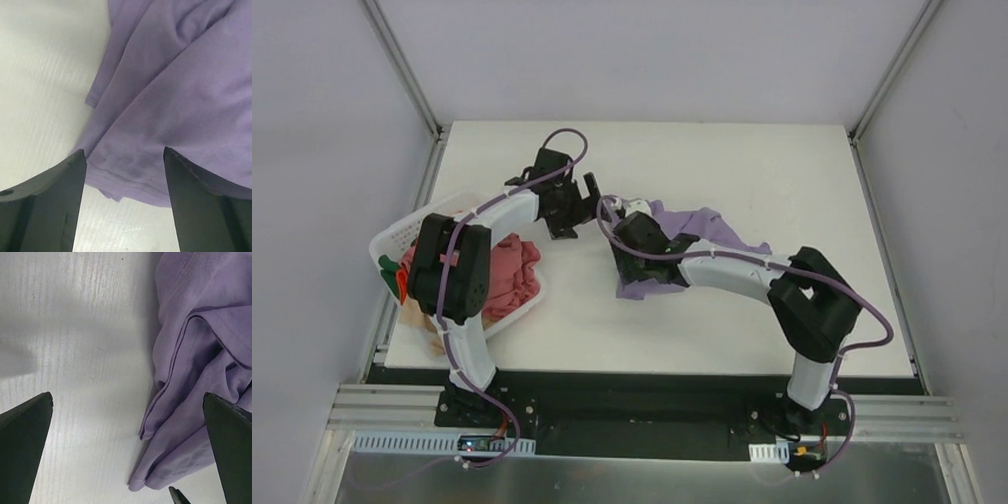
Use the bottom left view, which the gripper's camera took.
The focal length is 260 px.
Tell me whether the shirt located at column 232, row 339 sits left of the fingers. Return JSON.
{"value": false}

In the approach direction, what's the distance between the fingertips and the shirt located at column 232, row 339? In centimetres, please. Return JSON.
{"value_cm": 5}

